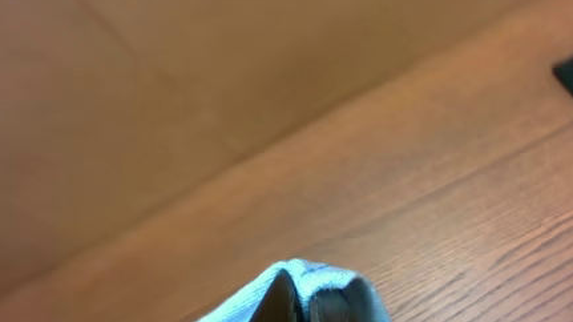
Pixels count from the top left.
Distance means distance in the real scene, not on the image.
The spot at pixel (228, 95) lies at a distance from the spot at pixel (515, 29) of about 356 mm.
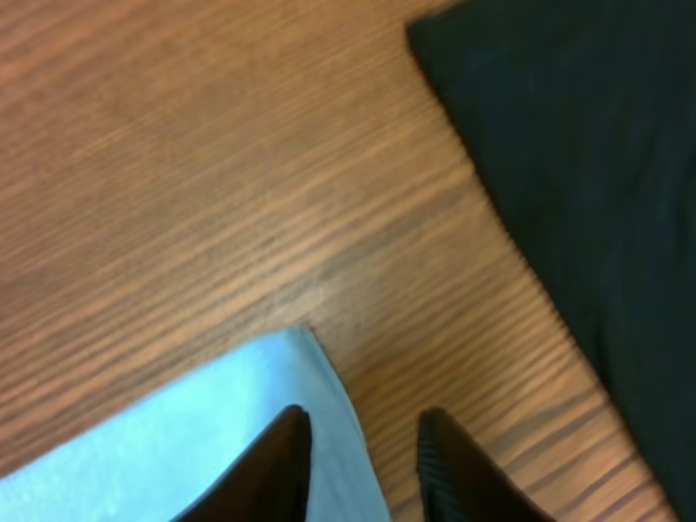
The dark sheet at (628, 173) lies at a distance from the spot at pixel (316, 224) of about 120 mm.
